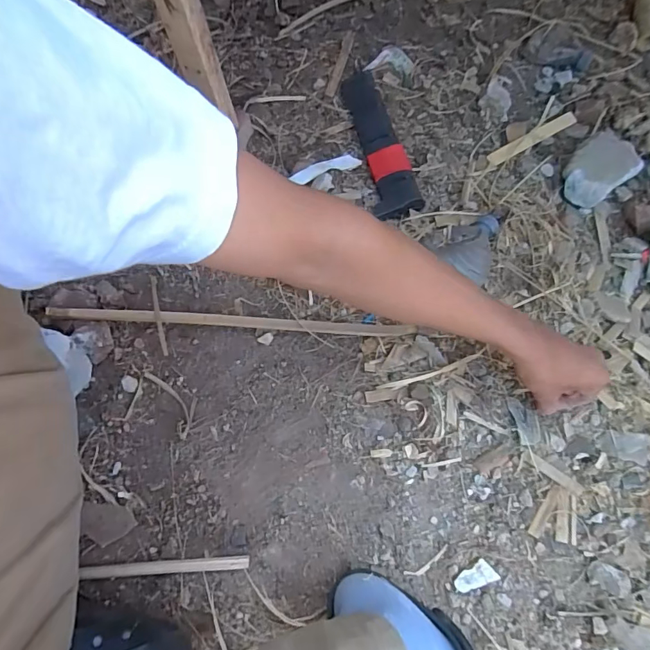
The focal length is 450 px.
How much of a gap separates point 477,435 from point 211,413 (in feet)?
1.098

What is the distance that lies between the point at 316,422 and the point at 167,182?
0.399 meters

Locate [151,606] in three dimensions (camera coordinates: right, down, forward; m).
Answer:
(-0.184, 0.298, 0.476)

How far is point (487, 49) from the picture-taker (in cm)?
82.8

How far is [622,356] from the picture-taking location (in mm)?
588

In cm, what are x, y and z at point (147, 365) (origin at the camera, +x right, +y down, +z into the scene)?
(-23.3, 5.4, 59.0)

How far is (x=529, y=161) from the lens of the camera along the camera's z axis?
72.8 cm

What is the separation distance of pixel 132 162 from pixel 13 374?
19.5 cm

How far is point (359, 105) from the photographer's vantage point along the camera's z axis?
75.6cm

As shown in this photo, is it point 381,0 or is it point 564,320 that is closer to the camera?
point 564,320

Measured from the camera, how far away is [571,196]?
0.699m

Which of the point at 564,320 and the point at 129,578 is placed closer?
the point at 129,578

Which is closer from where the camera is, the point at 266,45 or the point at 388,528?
the point at 388,528

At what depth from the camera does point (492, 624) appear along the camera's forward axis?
0.479m

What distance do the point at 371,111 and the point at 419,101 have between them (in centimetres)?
10.6

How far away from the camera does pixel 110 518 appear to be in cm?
49.9

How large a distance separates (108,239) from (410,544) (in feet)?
1.521

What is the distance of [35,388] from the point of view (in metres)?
0.324

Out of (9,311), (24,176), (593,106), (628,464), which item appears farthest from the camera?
(593,106)

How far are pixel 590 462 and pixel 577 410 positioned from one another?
0.207ft

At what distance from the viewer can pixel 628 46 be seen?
84.0 cm

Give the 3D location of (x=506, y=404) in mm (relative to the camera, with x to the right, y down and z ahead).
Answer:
(229, 100, 567)

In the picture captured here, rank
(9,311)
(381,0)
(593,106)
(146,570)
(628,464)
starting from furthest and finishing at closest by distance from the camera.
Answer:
(381,0) → (593,106) → (628,464) → (146,570) → (9,311)
